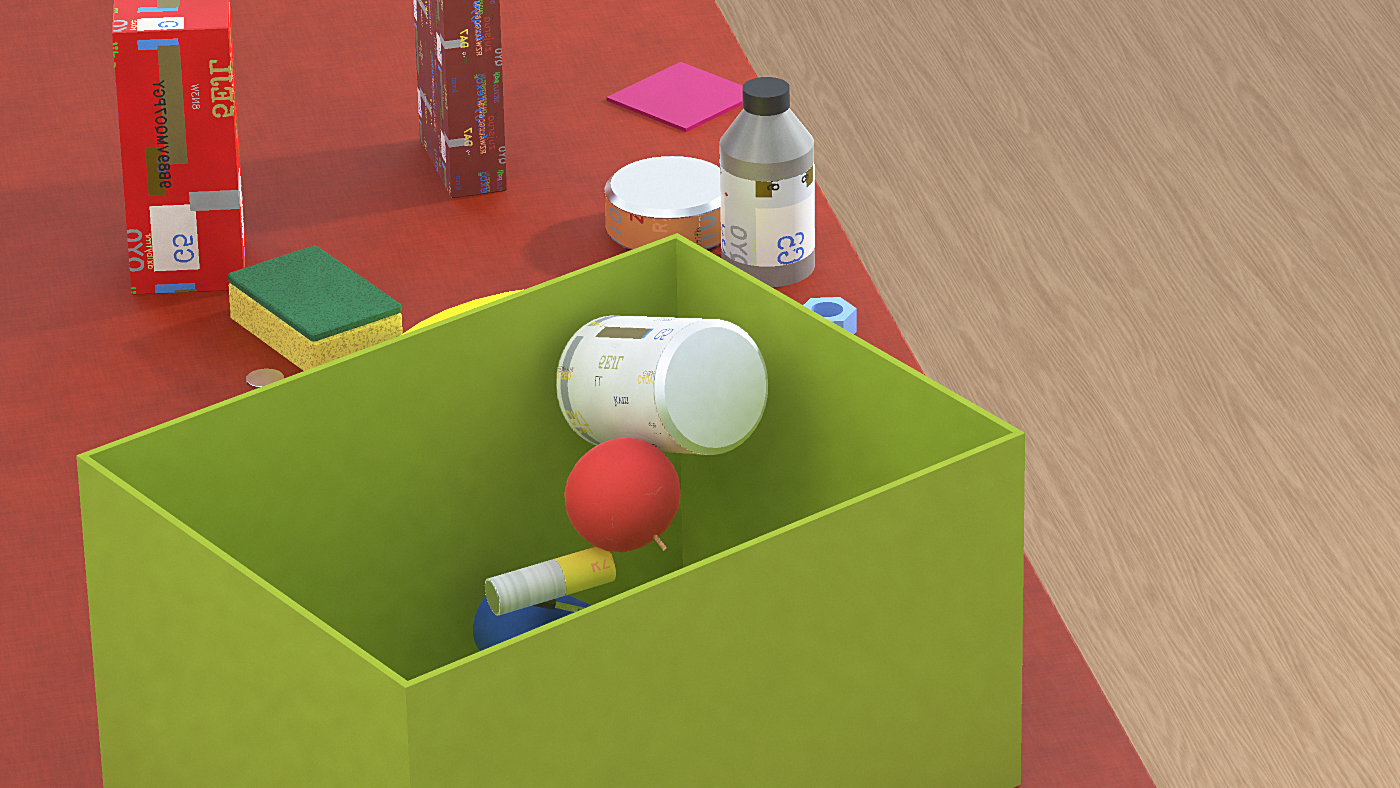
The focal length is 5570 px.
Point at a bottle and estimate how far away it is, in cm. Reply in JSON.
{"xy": [768, 187], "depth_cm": 352.7}
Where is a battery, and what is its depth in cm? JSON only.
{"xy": [549, 580], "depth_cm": 303.9}
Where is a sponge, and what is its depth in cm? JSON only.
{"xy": [312, 307], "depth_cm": 347.8}
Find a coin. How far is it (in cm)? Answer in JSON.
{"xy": [263, 377], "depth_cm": 346.3}
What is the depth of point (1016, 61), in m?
5.524
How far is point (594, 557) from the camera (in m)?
3.051
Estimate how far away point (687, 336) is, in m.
3.020
